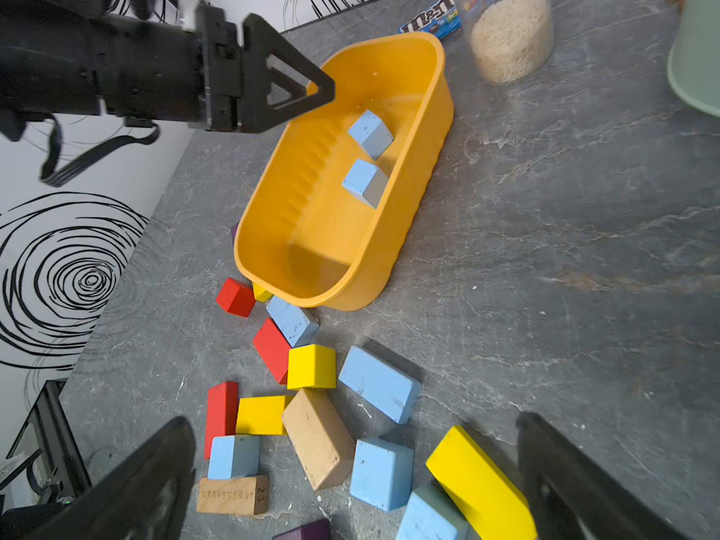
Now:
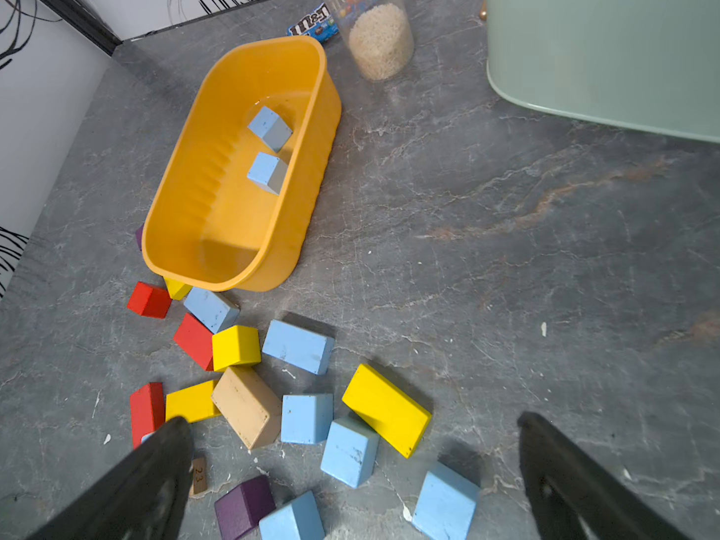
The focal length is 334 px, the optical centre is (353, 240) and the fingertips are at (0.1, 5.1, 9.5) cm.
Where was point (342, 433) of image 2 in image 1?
[424, 511]
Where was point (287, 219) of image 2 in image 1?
[382, 236]
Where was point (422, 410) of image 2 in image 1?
[529, 511]
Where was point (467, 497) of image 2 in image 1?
out of view
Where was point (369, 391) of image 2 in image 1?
[461, 463]
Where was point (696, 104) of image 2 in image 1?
out of view
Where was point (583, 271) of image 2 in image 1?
out of view
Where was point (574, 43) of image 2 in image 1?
out of view
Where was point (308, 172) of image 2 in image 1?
[410, 185]
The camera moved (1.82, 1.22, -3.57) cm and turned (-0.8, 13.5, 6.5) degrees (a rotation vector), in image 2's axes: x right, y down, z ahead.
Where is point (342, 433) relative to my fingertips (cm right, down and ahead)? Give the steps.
Match in image 1: (424, 511)
Lens distortion: small
Corrected for the turn = (424, 511) rotated by (0.8, -13.5, -6.5) degrees = (373, 490)
Disparity in y = 490 - 433 = 57 px
Pixels from centre = 490 - 240 = 250 px
Depth = (focal length * move down - pixels from centre * move ahead) / disparity = (334 * 1.22 - 250 * (-3.57)) / 57 = (407.48 - (-892.5)) / 57 = 1299.98 / 57 = 22.8 cm
Right of the camera: about -0.8 cm
Down from the camera: about 12.3 cm
From the fingertips = (right, down, depth) - fingertips = (-0.8, 12.3, 22.8) - (0.1, 5.1, 9.5) = (-0.9, 7.2, 13.3) cm
Would the fingertips close on that exact spot? no
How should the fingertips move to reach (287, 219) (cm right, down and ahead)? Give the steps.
Match in image 1: (382, 236)
Lens distortion: small, but non-square pixels can throw off triangulation
Depth: about 28.4 cm
Right of the camera: about -5.7 cm
Down from the camera: about -1.6 cm
From the fingertips = (right, down, depth) - fingertips = (-5.7, -1.6, 28.4) - (0.1, 5.1, 9.5) = (-5.8, -6.7, 18.9) cm
Would the fingertips close on that exact spot? no
